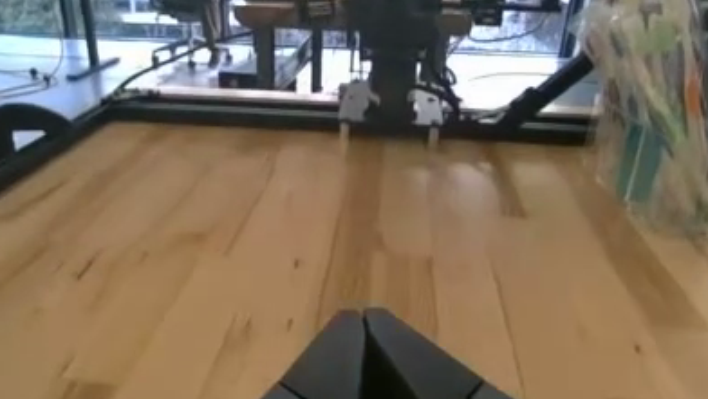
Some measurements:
Where along the depth axis is the surface at (533, 89), counting from the camera?
(1) 0.71 meters (2) 0.48 meters
(1) 0.71 meters
Estimate the distance from the camera to the surface at (345, 134).
(1) 0.72 meters (2) 1.56 meters
(1) 0.72 meters
Which object, the surface at (244, 398) or the surface at (168, 22), has more distance to the camera?
(1) the surface at (244, 398) (2) the surface at (168, 22)
(2) the surface at (168, 22)
Determine the distance from the surface at (533, 89) to the surface at (345, 134).
(1) 0.53 meters (2) 0.35 meters (3) 0.23 meters (4) 0.15 meters
(3) 0.23 meters
Can you tell me which is farther away, the surface at (564, 154) or the surface at (176, 38)?
(1) the surface at (176, 38) (2) the surface at (564, 154)
(1) the surface at (176, 38)
In this picture, how far from the camera is the surface at (356, 333)?
(1) 0.05 meters (2) 0.16 meters (3) 0.09 meters
(3) 0.09 meters
Between the surface at (564, 154) and the surface at (356, 333), how far is it?
(1) 0.65 meters (2) 0.37 meters
(1) 0.65 meters
The surface at (244, 398) from the surface at (176, 38), distance?
(1) 9.24 meters (2) 6.48 meters (3) 4.55 meters
(3) 4.55 meters
